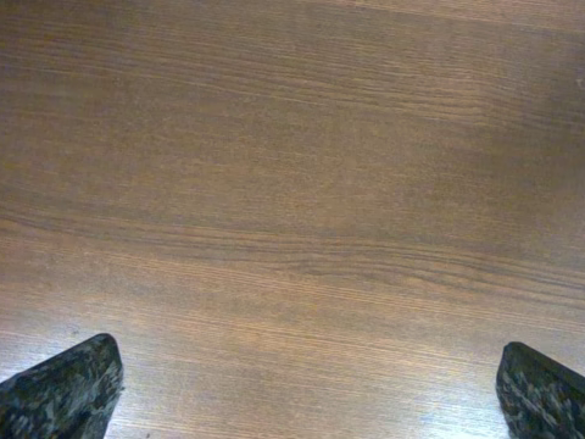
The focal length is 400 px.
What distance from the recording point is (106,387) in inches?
3.59

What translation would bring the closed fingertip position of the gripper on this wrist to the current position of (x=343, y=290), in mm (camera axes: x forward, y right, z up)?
(293, 45, -36)

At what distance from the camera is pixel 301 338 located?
38.9 centimetres

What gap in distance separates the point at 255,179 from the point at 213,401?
223 millimetres

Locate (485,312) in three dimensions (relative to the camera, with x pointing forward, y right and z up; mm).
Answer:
(375, 189, -91)

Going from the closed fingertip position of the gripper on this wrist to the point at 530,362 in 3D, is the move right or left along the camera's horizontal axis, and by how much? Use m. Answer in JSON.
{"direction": "right", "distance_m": 0.046}

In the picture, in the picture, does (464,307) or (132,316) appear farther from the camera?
(132,316)

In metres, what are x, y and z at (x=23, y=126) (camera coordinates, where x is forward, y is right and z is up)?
(0.424, -0.277, 0.096)

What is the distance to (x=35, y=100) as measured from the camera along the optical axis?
1.393 feet

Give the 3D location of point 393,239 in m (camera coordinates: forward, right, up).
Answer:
(0.386, 0.100, -0.020)

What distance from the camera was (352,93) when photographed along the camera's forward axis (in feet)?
1.299

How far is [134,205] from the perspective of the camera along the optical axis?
0.410 meters

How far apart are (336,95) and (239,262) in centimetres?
19.4

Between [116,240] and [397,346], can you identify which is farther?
[116,240]

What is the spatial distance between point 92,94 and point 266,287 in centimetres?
26.8

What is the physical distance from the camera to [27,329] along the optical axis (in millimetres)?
413

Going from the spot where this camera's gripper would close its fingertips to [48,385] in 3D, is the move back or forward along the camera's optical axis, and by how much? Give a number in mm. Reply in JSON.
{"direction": "back", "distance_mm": 23}

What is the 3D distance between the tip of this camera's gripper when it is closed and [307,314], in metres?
0.301

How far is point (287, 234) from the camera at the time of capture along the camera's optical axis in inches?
15.56

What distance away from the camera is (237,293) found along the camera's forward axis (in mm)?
397

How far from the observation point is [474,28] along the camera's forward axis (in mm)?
388

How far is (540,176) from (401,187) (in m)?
0.139

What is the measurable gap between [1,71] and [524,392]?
0.531 meters

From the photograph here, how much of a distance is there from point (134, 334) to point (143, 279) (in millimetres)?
55
